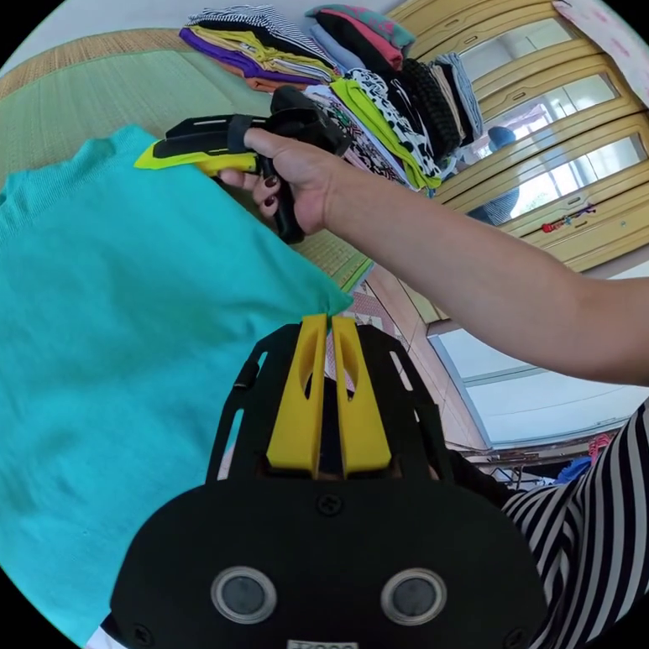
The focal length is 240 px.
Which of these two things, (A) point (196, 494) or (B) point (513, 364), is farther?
(B) point (513, 364)

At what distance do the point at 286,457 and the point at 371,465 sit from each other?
2.5 cm

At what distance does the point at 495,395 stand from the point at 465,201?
63.82 inches

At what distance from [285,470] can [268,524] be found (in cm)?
1.9

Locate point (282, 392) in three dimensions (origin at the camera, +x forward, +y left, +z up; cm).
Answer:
(8.3, 1.5, -2.5)

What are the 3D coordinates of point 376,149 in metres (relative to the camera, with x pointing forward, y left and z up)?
(0.488, -0.129, 0.441)

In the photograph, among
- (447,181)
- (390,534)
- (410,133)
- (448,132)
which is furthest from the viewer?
(447,181)

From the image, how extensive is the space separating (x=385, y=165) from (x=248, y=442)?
2.128ft

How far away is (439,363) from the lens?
5.733 feet

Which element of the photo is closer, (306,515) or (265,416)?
(306,515)

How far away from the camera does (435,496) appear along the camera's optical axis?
0.045 meters

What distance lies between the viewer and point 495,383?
1613 mm

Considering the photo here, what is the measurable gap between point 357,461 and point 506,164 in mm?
1593

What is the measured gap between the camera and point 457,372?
5.754ft

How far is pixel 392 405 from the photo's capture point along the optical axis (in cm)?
7.7

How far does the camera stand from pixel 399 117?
44.8 cm

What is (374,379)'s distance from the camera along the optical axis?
0.286 feet

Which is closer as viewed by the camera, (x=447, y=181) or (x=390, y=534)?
(x=390, y=534)

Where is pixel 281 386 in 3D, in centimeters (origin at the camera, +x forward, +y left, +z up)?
(8.5, 1.6, -2.3)

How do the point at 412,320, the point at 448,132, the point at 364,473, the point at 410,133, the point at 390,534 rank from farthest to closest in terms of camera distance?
the point at 412,320 → the point at 448,132 → the point at 410,133 → the point at 364,473 → the point at 390,534

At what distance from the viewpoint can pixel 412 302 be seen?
5.474 feet

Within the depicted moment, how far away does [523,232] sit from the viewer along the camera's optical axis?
105.6 centimetres
